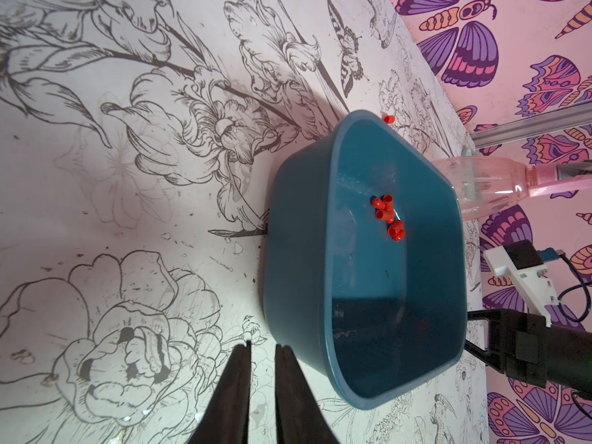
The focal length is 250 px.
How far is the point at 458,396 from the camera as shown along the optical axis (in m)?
0.473

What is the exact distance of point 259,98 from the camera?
188 mm

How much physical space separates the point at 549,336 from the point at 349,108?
0.300m

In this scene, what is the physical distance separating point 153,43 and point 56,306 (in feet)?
0.454

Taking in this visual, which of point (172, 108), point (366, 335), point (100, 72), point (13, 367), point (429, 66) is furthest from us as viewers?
point (429, 66)

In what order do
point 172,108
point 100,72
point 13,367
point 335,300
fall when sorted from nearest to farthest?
point 13,367
point 100,72
point 172,108
point 335,300

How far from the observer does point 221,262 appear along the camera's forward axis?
15.5cm

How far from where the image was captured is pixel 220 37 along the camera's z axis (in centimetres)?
16.7

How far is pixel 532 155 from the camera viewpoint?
26.75 inches

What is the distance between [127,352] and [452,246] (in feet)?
0.991

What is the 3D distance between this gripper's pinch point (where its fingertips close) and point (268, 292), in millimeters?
70

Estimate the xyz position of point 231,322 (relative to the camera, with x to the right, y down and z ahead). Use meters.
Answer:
(-0.042, 0.060, 0.157)

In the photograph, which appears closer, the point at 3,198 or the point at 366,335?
the point at 3,198

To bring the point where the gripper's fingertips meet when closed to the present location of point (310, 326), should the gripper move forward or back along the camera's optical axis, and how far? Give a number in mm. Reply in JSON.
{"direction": "forward", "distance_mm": 35}

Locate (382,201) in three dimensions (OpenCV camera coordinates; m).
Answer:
(0.091, -0.021, 0.286)

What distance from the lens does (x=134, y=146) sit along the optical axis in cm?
12.2

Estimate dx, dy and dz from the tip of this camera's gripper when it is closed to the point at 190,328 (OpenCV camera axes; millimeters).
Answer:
(-49, 8, 43)

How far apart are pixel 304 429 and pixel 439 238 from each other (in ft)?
0.927

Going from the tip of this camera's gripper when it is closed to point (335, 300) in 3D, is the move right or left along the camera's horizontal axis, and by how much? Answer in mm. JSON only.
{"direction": "right", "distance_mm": 46}

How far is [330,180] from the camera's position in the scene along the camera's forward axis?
0.131 meters

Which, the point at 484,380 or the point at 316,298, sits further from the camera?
the point at 484,380

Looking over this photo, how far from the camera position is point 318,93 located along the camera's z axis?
0.242m

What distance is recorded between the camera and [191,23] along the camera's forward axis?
152 mm

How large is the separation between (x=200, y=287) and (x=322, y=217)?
0.082 metres

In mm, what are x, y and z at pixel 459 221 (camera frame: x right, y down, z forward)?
(168, 0, 285)

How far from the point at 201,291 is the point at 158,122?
0.095m

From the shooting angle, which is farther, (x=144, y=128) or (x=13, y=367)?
(x=144, y=128)
